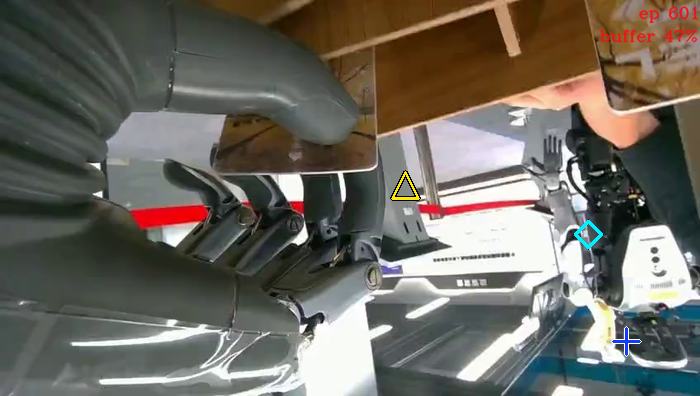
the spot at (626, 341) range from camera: 1.55 m
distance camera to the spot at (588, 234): 1.65 m
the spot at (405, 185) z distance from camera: 1.47 m
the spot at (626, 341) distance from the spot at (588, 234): 0.48 m
